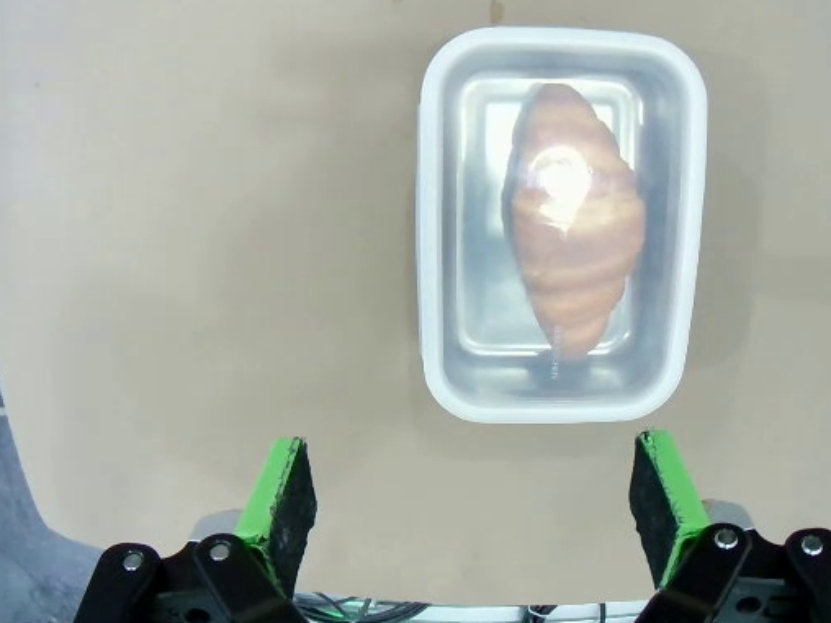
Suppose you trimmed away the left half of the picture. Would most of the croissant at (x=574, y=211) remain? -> yes
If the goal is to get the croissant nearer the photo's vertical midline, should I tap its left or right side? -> right
